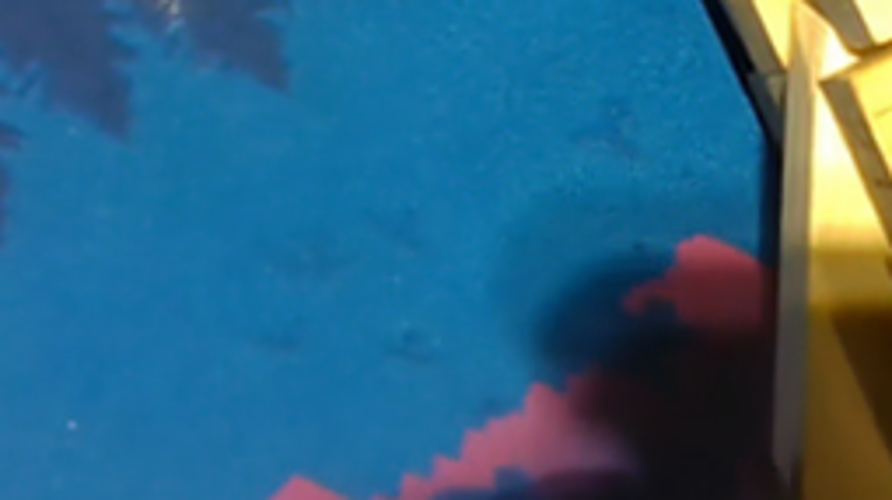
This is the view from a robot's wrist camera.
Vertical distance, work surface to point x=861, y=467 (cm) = 5.8
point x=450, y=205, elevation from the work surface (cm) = 0.0
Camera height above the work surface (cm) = 25.8
